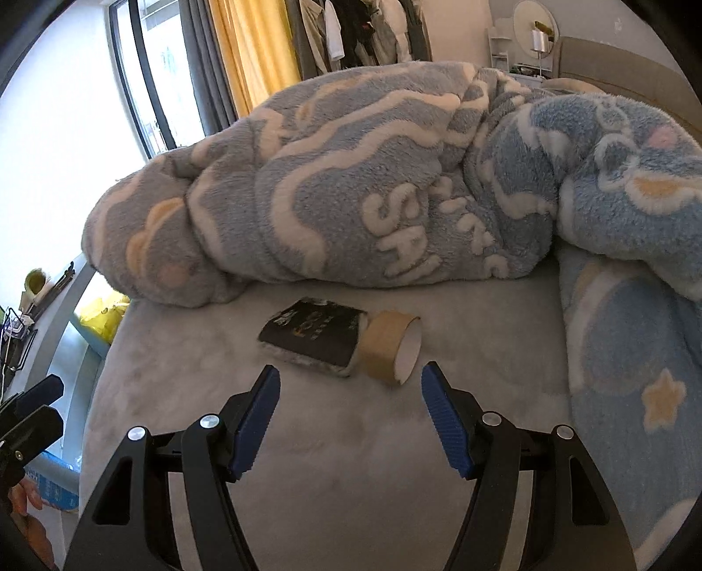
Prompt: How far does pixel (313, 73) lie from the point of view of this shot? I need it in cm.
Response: 112.2 centimetres

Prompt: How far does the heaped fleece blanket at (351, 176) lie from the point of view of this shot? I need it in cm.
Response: 18.6 centimetres

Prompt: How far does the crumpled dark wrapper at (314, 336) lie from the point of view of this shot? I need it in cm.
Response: 18.2 centimetres

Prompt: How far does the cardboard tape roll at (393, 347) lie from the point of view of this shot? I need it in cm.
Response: 13.9 centimetres

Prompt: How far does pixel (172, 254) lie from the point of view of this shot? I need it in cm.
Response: 19.6 centimetres

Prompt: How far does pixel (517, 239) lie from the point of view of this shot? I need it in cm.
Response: 20.2 centimetres

